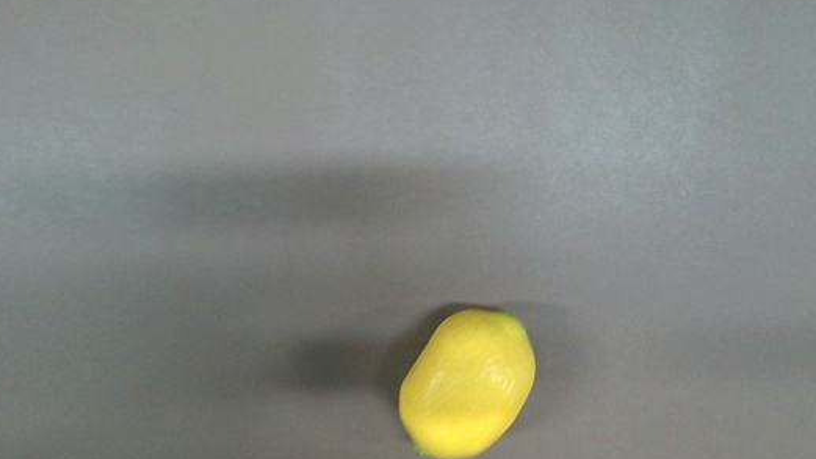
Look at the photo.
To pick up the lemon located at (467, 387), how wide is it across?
Approx. 5.7 cm.

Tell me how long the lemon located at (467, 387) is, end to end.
Approx. 8.2 cm.

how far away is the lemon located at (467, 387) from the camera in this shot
Approx. 29.0 cm.

